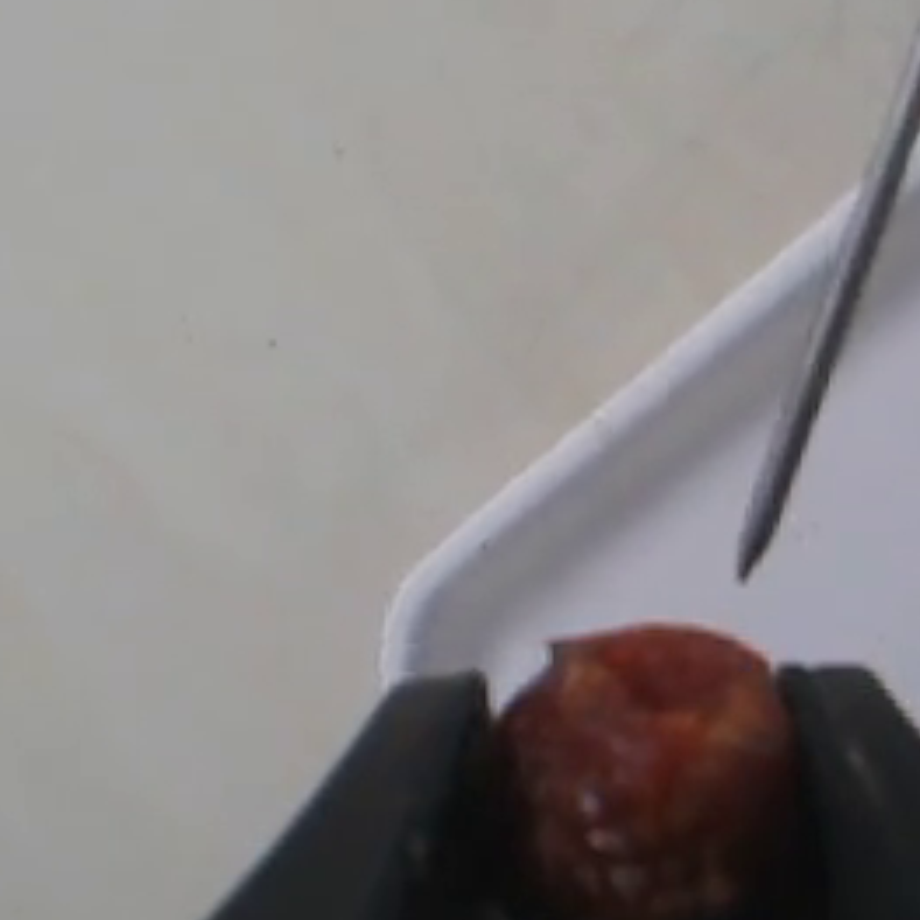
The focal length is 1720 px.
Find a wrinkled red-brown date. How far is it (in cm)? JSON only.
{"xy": [648, 753], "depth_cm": 10.2}
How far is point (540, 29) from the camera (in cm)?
31.2
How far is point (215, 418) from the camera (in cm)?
35.3
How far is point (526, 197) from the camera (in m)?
0.318
